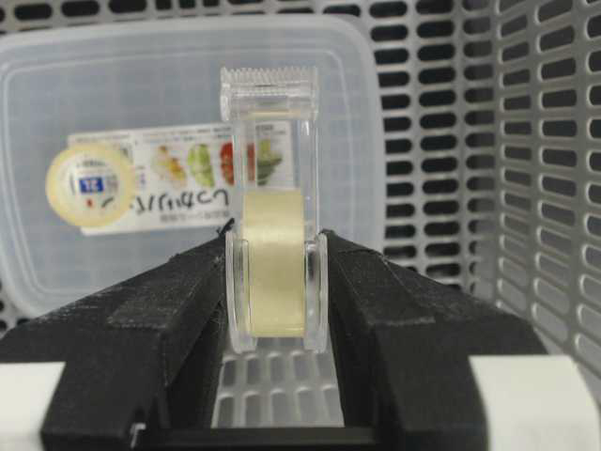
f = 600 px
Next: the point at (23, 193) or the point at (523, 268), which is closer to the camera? point at (23, 193)
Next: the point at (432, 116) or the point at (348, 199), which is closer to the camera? point at (348, 199)
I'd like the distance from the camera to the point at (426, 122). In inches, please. 15.9
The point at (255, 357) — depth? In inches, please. 14.4
